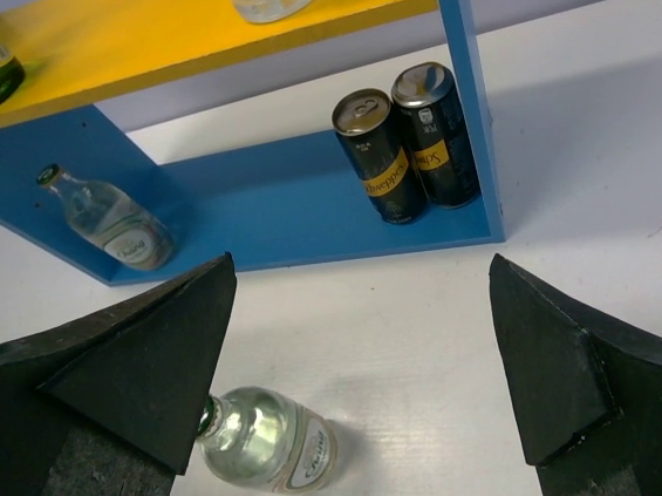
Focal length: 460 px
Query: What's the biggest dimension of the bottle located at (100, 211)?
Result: 169 millimetres.
